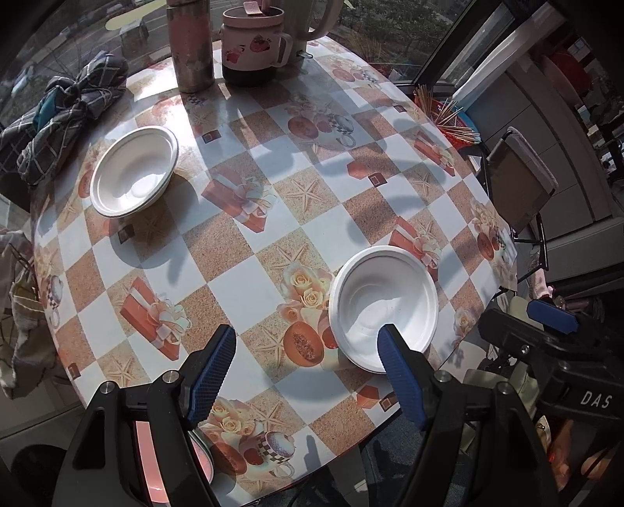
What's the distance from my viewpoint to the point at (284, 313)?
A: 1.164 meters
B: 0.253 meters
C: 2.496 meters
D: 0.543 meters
B
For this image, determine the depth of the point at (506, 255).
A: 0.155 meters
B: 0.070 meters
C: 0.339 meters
C
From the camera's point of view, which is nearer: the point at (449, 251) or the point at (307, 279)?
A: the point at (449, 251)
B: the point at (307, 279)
B
